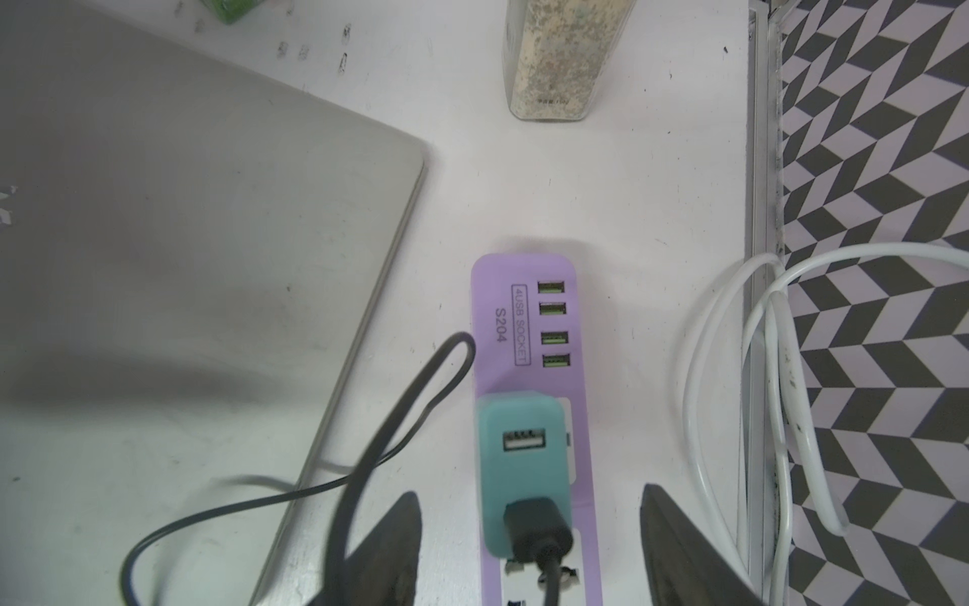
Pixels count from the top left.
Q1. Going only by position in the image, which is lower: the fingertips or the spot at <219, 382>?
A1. The fingertips.

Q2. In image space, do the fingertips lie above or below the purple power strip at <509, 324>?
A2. Below.

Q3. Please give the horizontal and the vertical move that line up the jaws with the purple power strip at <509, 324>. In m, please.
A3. Left: 0.003 meters, up: 0.015 meters.

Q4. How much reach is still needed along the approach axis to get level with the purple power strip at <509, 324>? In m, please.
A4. ~0.073 meters.

